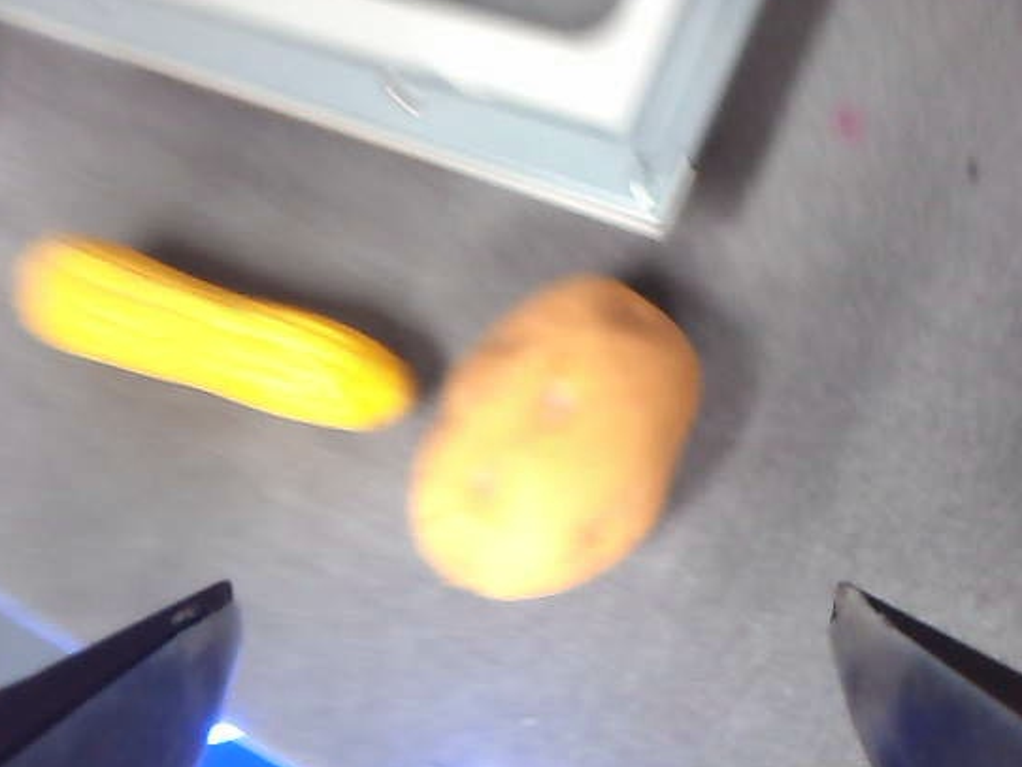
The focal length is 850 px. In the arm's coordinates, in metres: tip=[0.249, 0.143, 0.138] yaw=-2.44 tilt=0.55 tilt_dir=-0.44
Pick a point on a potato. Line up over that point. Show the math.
Potato: at (547, 460)
Spot straight below the gripper: (639, 577)
Gap right in the image ~ -0.015 m
Gap up in the image ~ 0.029 m
Image right, in the arm's axes = (cos(yaw), sin(yaw)) = (cos(-2.44), sin(-2.44)) = (-0.764, -0.645)
Image up, in the arm's axes = (-sin(yaw), cos(yaw)) = (0.645, -0.764)
Move = gap right * image right + gap up * image up = -0.015 * (-0.764, -0.645) + 0.029 * (0.645, -0.764) = (0.030, -0.012) m
New position = tip + move = (0.249, 0.143) + (0.030, -0.012) = (0.279, 0.131) m
Length of the move = sqrt(0.030**2 + (-0.012)**2) = 0.032 m
Lined up already (within 0.02 m)? 0.032 >= 0.02, so no
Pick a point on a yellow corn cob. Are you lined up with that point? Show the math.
Yellow corn cob: at (98, 300)
Spot straight below the gripper: (639, 577)
Gap right in the image ~ -0.162 m
Gap up in the image ~ 0.082 m
Image right, in the arm's axes = (cos(yaw), sin(yaw)) = (cos(-2.44), sin(-2.44)) = (-0.764, -0.645)
Image up, in the arm's axes = (-sin(yaw), cos(yaw)) = (0.645, -0.764)
Move = gap right * image right + gap up * image up = -0.162 * (-0.764, -0.645) + 0.082 * (0.645, -0.764) = (0.177, 0.042) m
New position = tip + move = (0.249, 0.143) + (0.177, 0.042) = (0.426, 0.185) m
Length of the move = sqrt(0.177**2 + 0.042**2) = 0.182 m
Lined up (within 0.02 m)? 0.182 >= 0.02, so no
